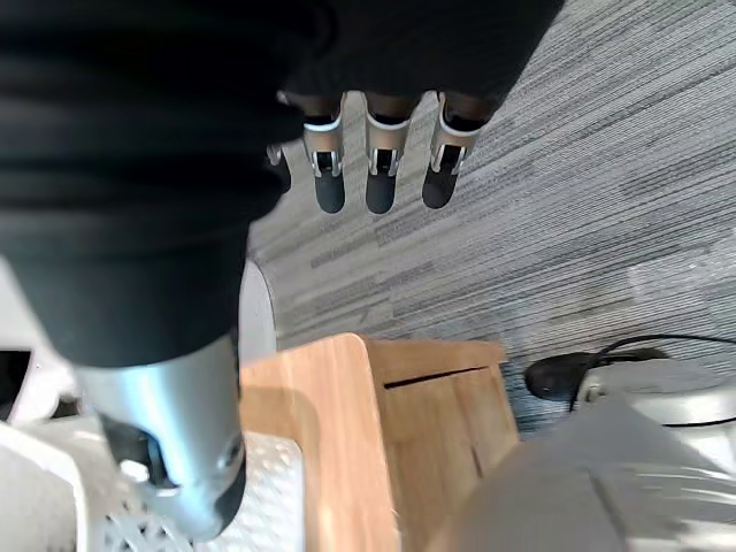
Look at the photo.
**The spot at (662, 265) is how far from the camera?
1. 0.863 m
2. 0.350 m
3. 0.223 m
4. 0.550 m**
4

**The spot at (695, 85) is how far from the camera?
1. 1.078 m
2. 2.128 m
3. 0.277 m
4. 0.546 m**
4

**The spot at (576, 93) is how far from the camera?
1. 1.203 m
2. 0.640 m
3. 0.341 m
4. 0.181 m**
2

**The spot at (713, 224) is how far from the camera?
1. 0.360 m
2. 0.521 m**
2

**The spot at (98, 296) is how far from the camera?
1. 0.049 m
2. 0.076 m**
1

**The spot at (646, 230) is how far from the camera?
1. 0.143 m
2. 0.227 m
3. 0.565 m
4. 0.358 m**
3

